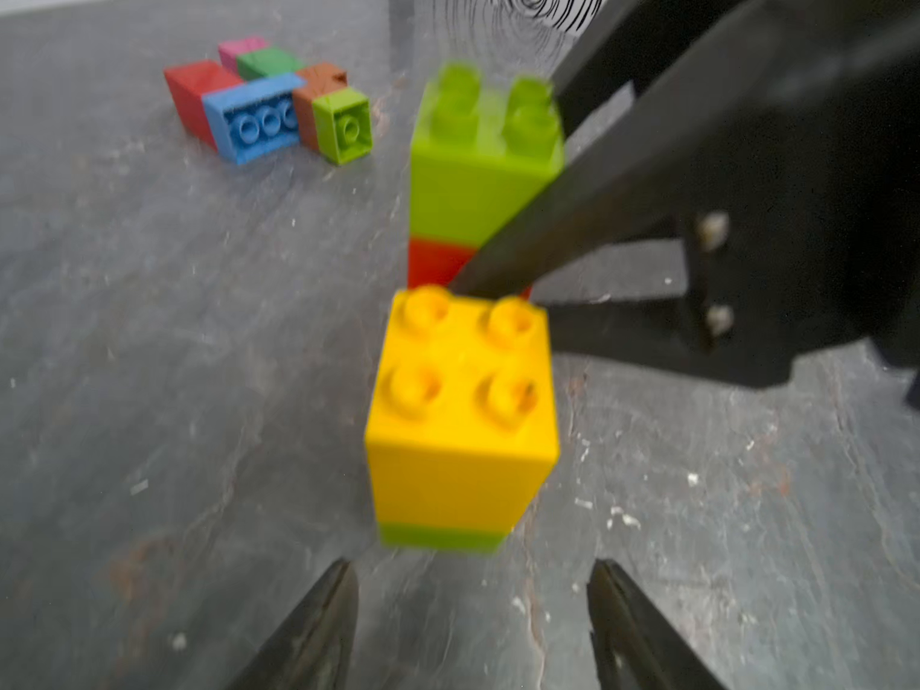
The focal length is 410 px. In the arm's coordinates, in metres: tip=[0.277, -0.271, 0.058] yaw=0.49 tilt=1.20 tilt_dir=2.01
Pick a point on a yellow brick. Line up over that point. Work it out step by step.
Yellow brick: at (462, 416)
Going straight down, the gripper lands at: (453, 637)
Offset right in the image ≈ -0.009 m, after correcting for the viewing angle (in raw pixels, the point is right of the landing spot)
Offset up in the image ≈ 0.014 m
Image right, in the arm's axes = (cos(yaw), sin(yaw)) = (cos(0.49), sin(0.49)) = (0.882, 0.471)
Image up, in the arm's axes = (-sin(yaw), cos(yaw)) = (-0.471, 0.882)
Move = offset right · image right + offset up · image up = -0.009 · (0.882, 0.471) + 0.014 · (-0.471, 0.882) = (-0.015, 0.008) m
Target = tip + move = (0.277, -0.271) + (-0.015, 0.008) = (0.262, -0.263) m
Distance to move = √((-0.015)² + 0.008²) = 0.017 m
Lined up before moving (within 0.02 m)? 0.017 < 0.02, so yes
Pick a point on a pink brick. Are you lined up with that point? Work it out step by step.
Pink brick: at (233, 49)
Going straight down, the gripper lands at: (453, 637)
Offset right in the image ≈ -0.170 m
Offset up in the image ≈ 0.316 m
Image right, in the arm's axes = (cos(yaw), sin(yaw)) = (cos(0.49), sin(0.49)) = (0.882, 0.471)
Image up, in the arm's axes = (-sin(yaw), cos(yaw)) = (-0.471, 0.882)
Move = offset right · image right + offset up · image up = -0.170 · (0.882, 0.471) + 0.316 · (-0.471, 0.882) = (-0.299, 0.199) m
Target = tip + move = (0.277, -0.271) + (-0.299, 0.199) = (-0.022, -0.072) m
Distance to move = √((-0.299)² + 0.199²) = 0.359 m
Lined up (within 0.02 m)? 0.359 ≥ 0.02, so no
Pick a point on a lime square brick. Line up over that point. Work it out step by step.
Lime square brick: at (486, 139)
Going straight down, the gripper lands at: (453, 637)
Offset right in the image ≈ -0.007 m, after correcting for the viewing angle (in raw pixels, the point is right of the landing spot)
Offset up in the image ≈ 0.061 m
Image right, in the arm's axes = (cos(yaw), sin(yaw)) = (cos(0.49), sin(0.49)) = (0.882, 0.471)
Image up, in the arm's axes = (-sin(yaw), cos(yaw)) = (-0.471, 0.882)
Move = offset right · image right + offset up · image up = -0.007 · (0.882, 0.471) + 0.061 · (-0.471, 0.882) = (-0.035, 0.051) m
Target = tip + move = (0.277, -0.271) + (-0.035, 0.051) = (0.242, -0.220) m
Distance to move = √((-0.035)² + 0.051²) = 0.062 m
Lined up before moving (within 0.02 m)? 0.062 ≥ 0.02, so no
